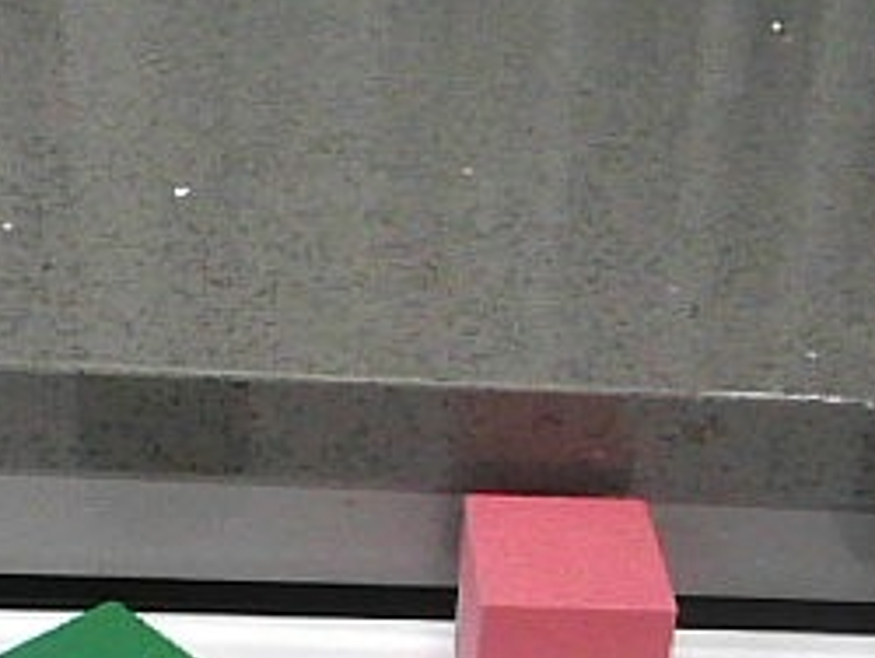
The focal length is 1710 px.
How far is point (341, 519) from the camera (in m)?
0.584
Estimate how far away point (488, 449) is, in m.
0.570
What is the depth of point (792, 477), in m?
0.575
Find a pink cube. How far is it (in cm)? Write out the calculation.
Location: (561, 575)
Edge pixels: (461, 627), (671, 636)
Size in pixels = sqrt((671 - 461)^2 + (636 - 627)^2) = 210 px
True size ≈ 6.2 cm
Depth = focal length * true size / size in pixels = 1710 * 6.2 / 210 = 50.5 cm
